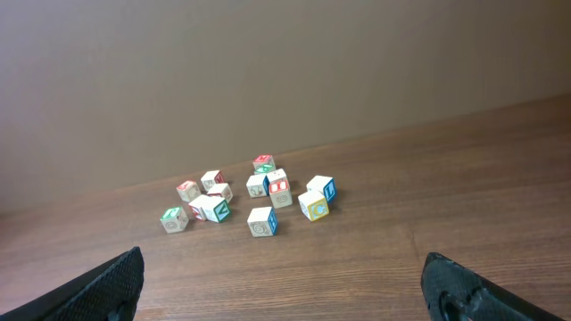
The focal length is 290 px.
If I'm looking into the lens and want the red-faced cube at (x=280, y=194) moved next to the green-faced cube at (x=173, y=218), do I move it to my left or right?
right

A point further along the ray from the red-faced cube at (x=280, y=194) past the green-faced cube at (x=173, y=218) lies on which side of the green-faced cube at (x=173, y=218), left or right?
left

